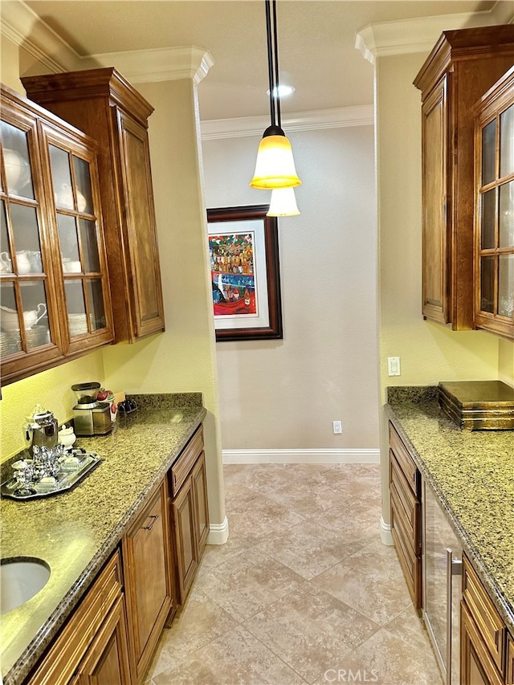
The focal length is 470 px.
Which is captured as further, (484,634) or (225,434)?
(225,434)

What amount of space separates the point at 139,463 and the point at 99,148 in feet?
4.61

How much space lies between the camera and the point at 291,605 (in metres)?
2.32

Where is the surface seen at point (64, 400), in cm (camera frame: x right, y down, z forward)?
(-96, 29, 231)

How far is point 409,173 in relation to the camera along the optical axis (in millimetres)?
2480

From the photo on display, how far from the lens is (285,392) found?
3934 millimetres

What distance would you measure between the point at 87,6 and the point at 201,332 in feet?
5.32

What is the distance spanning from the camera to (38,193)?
5.38 feet

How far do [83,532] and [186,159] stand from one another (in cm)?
199

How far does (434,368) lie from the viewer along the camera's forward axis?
259cm

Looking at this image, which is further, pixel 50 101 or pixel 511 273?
pixel 50 101

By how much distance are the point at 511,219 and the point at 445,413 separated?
1.05 meters

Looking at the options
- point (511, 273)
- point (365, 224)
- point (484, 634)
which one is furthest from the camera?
point (365, 224)

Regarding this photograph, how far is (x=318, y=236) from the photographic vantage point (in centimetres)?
370

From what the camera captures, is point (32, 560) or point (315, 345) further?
point (315, 345)

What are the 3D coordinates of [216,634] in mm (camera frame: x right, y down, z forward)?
(-188, 1351, 2156)

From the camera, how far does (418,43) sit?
2373mm

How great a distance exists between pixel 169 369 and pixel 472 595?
6.26ft

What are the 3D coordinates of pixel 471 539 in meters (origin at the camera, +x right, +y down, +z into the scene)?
(0.60, 0.55, 1.30)

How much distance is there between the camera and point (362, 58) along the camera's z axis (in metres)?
2.63

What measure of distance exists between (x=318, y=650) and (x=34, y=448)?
149 centimetres

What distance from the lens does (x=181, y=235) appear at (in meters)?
2.67

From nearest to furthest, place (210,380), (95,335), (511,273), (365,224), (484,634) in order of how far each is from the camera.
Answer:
(484,634), (511,273), (95,335), (210,380), (365,224)
